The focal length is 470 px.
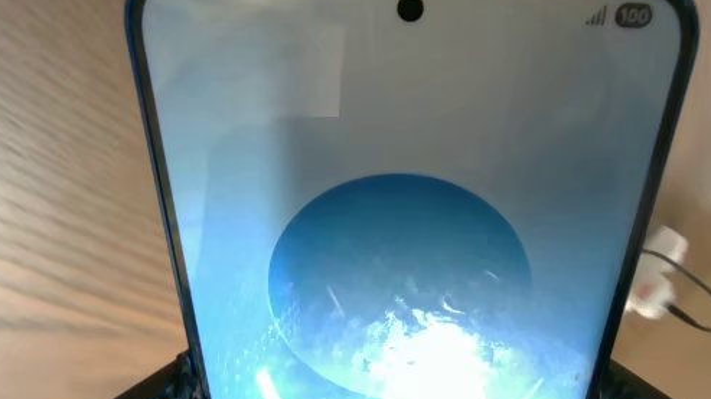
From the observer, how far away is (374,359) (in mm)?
85

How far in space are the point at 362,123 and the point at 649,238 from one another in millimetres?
596

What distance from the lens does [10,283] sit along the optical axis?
191 millimetres

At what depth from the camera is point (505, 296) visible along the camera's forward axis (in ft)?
0.250

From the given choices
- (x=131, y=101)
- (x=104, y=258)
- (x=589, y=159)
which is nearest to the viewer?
(x=589, y=159)

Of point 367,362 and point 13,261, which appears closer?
point 367,362

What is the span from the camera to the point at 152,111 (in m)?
0.072

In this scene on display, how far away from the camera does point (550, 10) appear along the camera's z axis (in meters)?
0.061

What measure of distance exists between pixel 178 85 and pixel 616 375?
8.9 centimetres

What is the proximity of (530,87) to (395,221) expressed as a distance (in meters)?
0.028

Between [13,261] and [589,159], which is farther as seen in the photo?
[13,261]

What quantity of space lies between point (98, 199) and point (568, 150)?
7.04 inches

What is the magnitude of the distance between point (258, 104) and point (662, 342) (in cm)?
102.3

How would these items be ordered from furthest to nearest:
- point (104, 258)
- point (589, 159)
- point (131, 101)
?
point (104, 258) > point (131, 101) > point (589, 159)

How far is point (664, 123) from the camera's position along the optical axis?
64 millimetres

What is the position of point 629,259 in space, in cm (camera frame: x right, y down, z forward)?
(4.5, 1.0, 7.2)

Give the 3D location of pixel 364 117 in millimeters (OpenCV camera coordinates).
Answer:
(1, -12, 69)

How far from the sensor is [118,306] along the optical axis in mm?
221

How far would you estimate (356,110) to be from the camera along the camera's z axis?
6.8cm

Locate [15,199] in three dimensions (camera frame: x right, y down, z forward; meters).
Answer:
(-0.119, 0.000, 0.175)

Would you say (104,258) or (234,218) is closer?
(234,218)

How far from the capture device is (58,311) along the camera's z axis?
20.7cm
